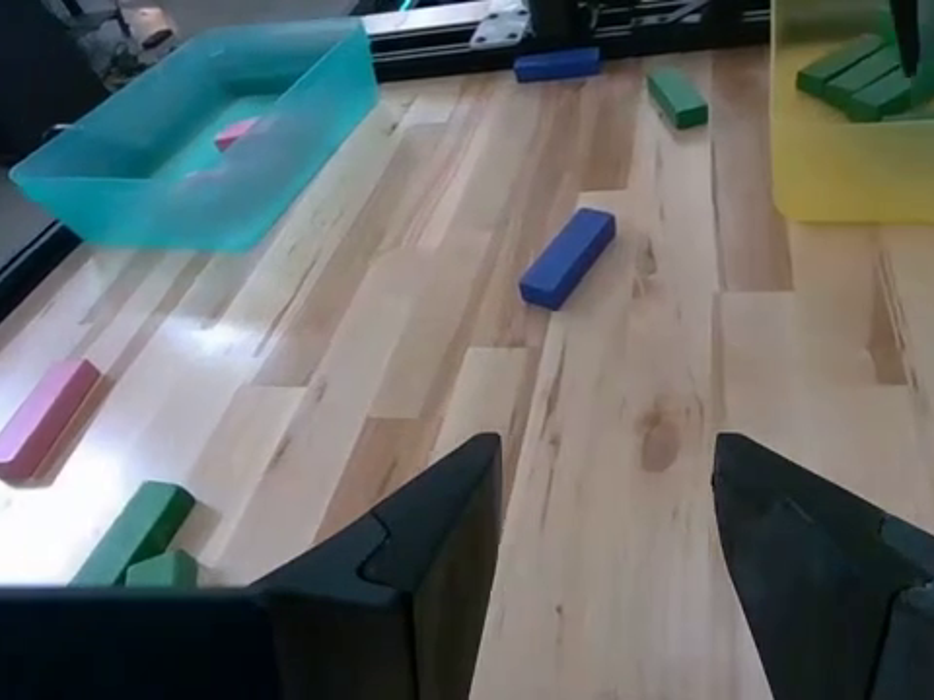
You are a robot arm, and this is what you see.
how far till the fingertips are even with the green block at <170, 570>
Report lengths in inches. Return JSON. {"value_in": 5.0}
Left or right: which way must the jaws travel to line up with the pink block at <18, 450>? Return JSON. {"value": "left"}
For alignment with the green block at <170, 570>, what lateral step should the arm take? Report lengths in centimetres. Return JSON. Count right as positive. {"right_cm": -17.9}
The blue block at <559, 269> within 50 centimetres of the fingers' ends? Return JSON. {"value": true}
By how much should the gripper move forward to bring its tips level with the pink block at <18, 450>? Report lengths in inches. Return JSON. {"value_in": 8.0}
